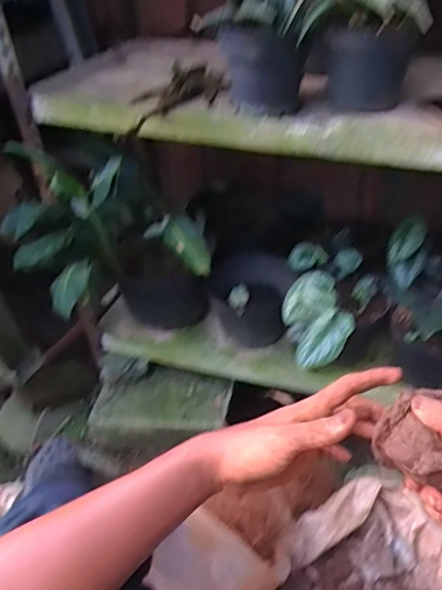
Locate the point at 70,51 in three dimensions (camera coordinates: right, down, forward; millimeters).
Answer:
(-332, -540, 1197)

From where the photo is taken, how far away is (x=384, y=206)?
3.782 ft

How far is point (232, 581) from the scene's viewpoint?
613mm

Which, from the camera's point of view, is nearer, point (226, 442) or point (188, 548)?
point (226, 442)

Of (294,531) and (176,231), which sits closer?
(294,531)

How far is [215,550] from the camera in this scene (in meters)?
0.616

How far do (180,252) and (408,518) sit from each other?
582 millimetres

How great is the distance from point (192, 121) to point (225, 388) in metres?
0.537

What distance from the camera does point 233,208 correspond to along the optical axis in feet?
4.232

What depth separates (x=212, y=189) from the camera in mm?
1097

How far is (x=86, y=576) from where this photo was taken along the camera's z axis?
348 millimetres

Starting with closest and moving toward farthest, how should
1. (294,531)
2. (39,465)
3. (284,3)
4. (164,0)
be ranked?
(284,3)
(294,531)
(39,465)
(164,0)

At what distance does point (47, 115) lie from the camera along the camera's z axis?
2.444 ft

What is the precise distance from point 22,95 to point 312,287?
519mm

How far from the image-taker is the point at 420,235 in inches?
34.00

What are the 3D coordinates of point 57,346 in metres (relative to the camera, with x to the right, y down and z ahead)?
(-0.414, 0.135, 1.315)

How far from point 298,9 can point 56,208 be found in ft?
1.454

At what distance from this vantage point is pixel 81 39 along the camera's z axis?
1199mm

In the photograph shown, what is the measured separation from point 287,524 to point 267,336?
0.358 meters

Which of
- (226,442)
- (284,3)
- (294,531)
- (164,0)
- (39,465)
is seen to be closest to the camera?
(226,442)

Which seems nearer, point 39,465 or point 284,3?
point 284,3

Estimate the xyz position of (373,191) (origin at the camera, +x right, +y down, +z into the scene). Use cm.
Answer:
(34.6, -23.4, 112.1)

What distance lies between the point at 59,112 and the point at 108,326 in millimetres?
432
